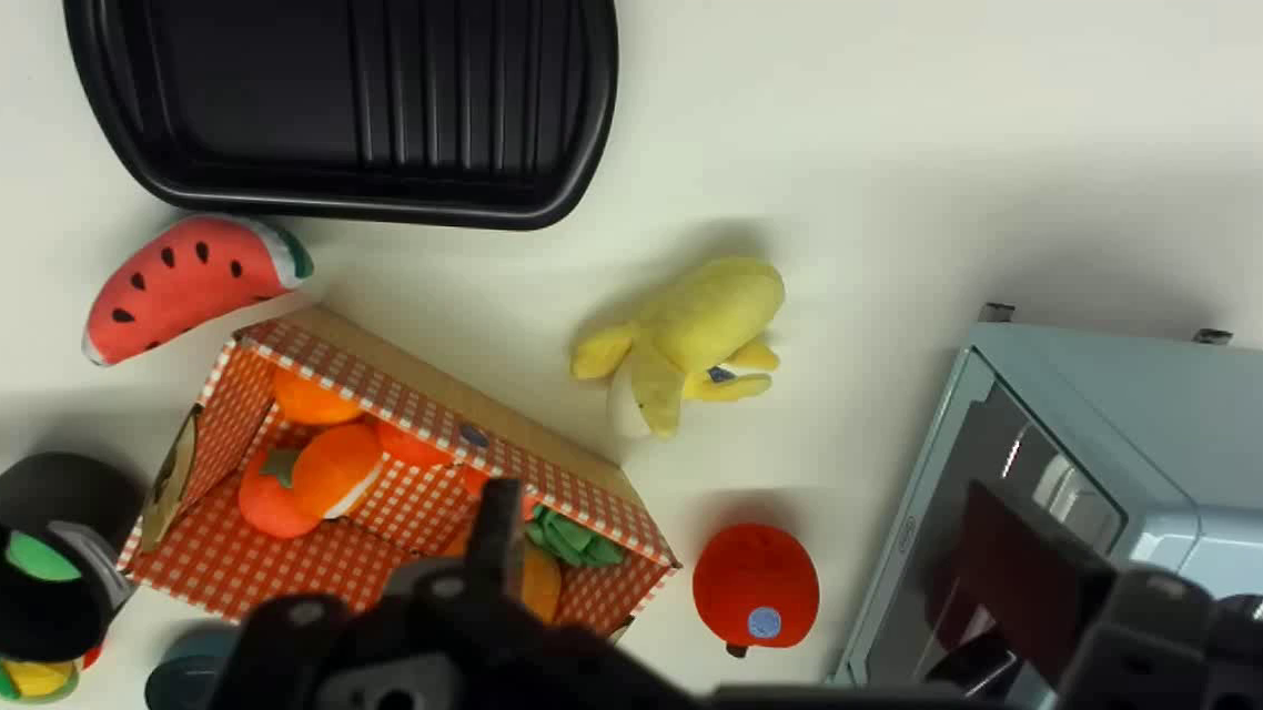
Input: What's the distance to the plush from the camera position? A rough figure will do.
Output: 50 cm
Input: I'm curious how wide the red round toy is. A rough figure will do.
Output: 8 cm
